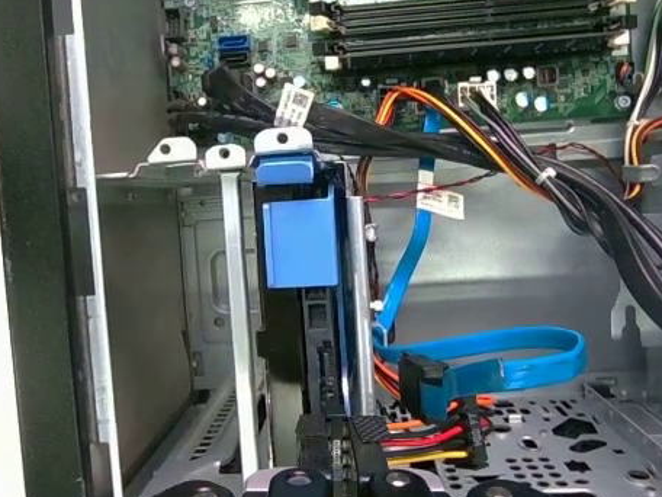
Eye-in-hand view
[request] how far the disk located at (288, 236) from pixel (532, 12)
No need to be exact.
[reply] 20 centimetres
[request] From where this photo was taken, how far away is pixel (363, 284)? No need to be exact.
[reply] 19 centimetres
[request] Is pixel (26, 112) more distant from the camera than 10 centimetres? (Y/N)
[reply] Y
